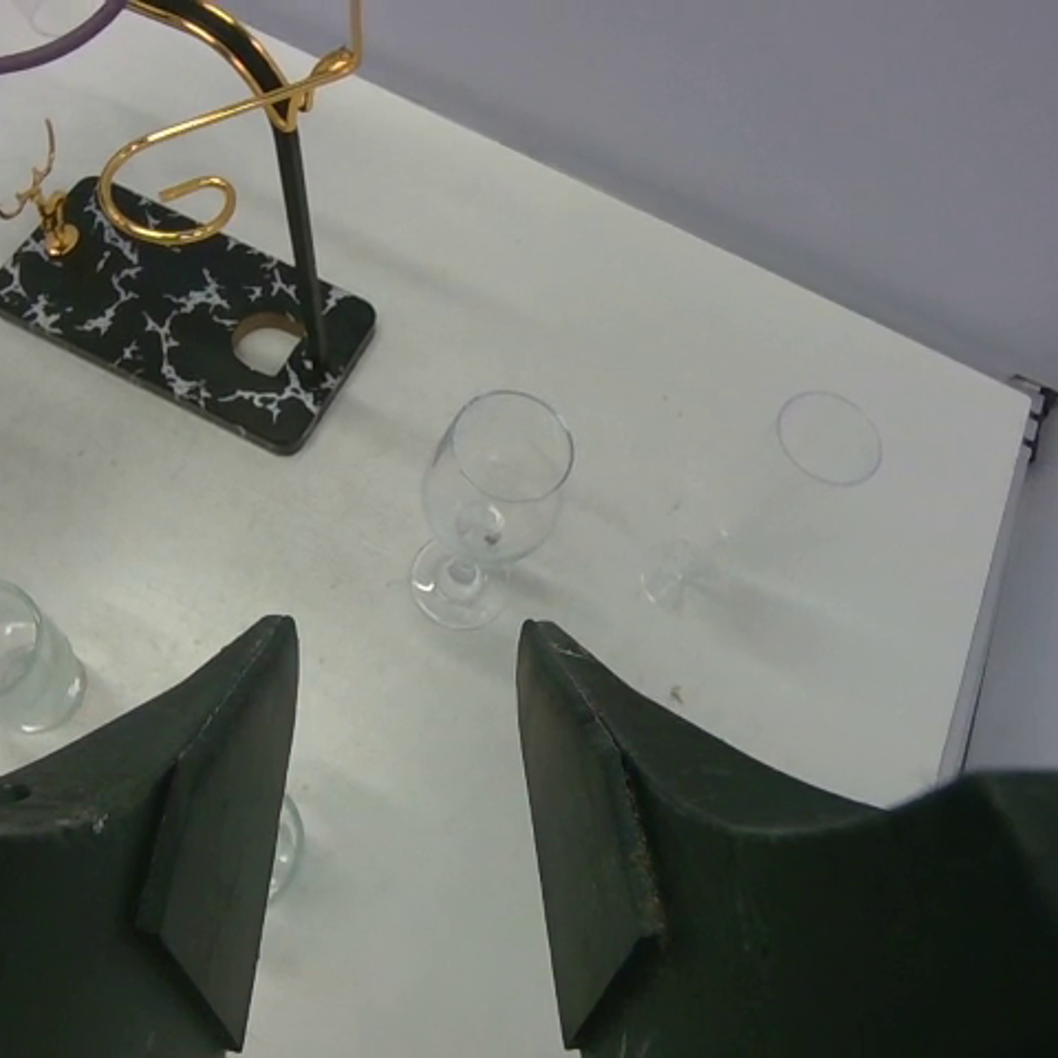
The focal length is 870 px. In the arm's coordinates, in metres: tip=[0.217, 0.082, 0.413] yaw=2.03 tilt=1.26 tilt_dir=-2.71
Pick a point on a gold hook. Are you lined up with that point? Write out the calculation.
Gold hook: at (342, 60)
Going straight down, the gripper lands at: (356, 814)
Error right in the picture ~ -0.021 m
Error up in the picture ~ 0.297 m
Picture right, in the arm's axes = (cos(yaw), sin(yaw)) = (cos(2.03), sin(2.03)) = (-0.443, 0.896)
Picture up, in the arm's axes = (-sin(yaw), cos(yaw)) = (-0.896, -0.443)
Move = error right * picture right + error up * picture up = -0.021 * (-0.443, 0.896) + 0.297 * (-0.896, -0.443) = (-0.257, -0.150) m
New position = tip + move = (0.217, 0.082) + (-0.257, -0.150) = (-0.040, -0.068) m
Length of the move = sqrt((-0.257)**2 + (-0.150)**2) = 0.298 m
Lined up (within 0.02 m)? 0.298 >= 0.02, so no
